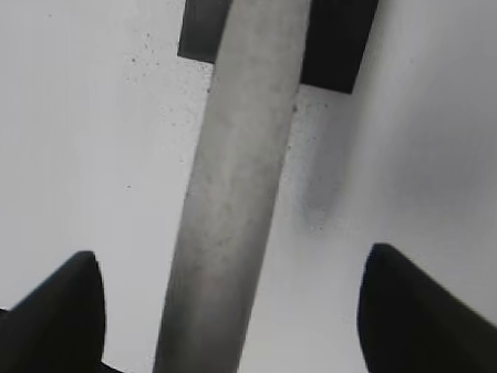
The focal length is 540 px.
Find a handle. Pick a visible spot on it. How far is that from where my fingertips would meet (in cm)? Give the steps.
Where the fingertips would meet: at (233, 292), depth ≈ 12.1 cm
Handle: at (237, 155), depth ≈ 10.3 cm
Forward = object depth - fingertip depth = 10.3 - 12.1 = -1.8 cm
Right of the fingertips ≈ 0.1 cm
Down from the fingertips ≈ -3.0 cm
Distance = √(forward² + right² + down²) = √((-1.8)² + 0.1² + (-3.0)²) = 3.5 cm
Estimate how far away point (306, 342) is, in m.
0.293
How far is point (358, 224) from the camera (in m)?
0.264
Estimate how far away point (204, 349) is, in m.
0.112
